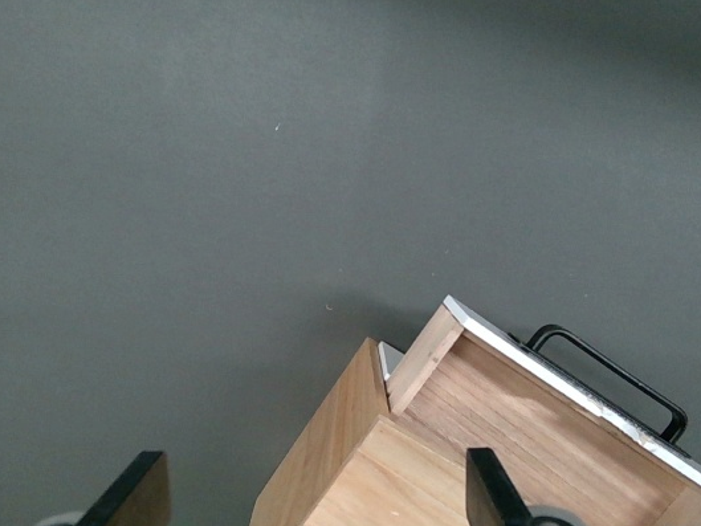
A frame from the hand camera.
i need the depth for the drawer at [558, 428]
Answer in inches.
18.8
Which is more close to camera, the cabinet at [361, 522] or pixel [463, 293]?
cabinet at [361, 522]
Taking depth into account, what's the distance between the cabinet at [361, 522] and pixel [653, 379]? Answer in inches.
16.3
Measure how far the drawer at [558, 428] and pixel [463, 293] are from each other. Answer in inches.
7.0
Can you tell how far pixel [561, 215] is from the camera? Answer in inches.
22.5
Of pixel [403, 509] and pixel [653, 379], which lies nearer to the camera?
pixel [403, 509]
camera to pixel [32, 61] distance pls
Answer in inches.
21.3
